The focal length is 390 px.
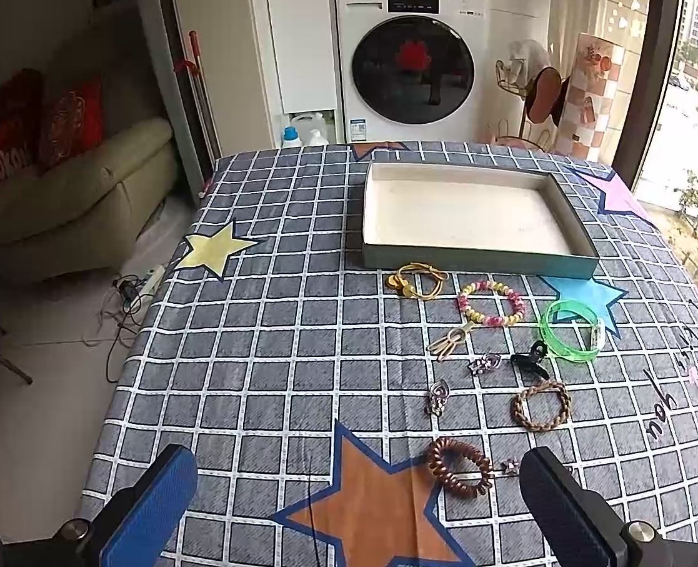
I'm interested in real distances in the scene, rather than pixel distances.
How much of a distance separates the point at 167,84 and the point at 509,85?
1.303m

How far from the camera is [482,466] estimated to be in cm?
25.6

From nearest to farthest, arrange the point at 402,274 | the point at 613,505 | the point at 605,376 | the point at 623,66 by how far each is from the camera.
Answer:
the point at 613,505
the point at 605,376
the point at 402,274
the point at 623,66

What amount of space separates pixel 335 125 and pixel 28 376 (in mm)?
1618

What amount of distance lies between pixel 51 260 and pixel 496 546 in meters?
1.571

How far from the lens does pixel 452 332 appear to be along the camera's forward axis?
0.370 m

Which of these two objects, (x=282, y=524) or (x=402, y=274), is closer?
(x=282, y=524)

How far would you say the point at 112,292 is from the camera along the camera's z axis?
127.4 cm

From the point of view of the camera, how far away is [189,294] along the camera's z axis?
441 mm

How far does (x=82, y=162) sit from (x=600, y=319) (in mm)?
1389

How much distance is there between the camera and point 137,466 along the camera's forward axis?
290 millimetres

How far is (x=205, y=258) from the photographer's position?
19.24 inches

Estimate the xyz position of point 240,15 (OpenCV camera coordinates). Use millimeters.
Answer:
(-352, -894, 1008)

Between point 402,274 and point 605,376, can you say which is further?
point 402,274

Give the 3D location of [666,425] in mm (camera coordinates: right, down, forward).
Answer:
(323, 130, 272)

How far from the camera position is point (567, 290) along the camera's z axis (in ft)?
1.333

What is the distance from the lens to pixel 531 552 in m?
0.218
